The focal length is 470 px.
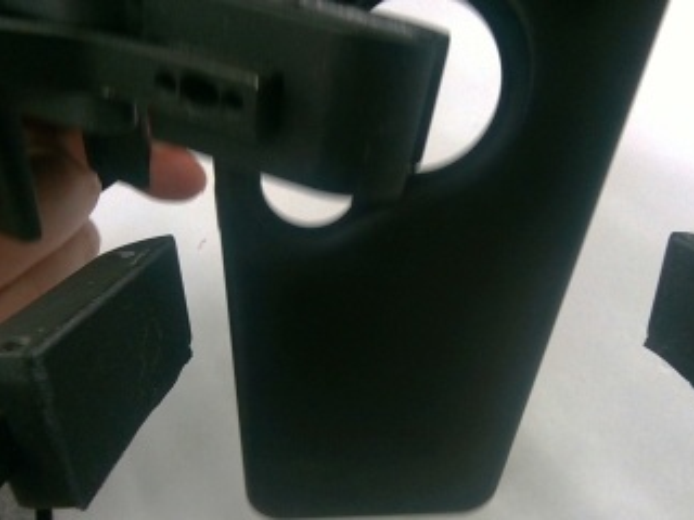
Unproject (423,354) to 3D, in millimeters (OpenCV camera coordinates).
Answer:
(20, 24, 118)

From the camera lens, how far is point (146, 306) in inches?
3.54

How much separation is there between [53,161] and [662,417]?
0.658ft

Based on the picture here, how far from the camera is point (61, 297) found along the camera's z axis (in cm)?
8.0

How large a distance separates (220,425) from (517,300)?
0.175m

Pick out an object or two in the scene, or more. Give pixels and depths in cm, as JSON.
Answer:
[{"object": "case", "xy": [404, 349], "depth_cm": 11.8}]

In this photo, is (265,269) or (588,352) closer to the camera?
(265,269)

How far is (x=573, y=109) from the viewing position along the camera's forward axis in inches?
3.50

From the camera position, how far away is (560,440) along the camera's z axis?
0.553ft

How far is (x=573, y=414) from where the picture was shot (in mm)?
172

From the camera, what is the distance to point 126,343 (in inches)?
3.32

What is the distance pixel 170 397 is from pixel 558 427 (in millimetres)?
192

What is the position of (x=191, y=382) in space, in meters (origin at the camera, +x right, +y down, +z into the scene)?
(-0.082, 0.065, 0.258)

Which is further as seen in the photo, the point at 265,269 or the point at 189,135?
the point at 265,269

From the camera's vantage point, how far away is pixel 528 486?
0.164 m

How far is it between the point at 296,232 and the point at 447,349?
48mm

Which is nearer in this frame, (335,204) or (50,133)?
(50,133)

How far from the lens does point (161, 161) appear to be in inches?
3.95
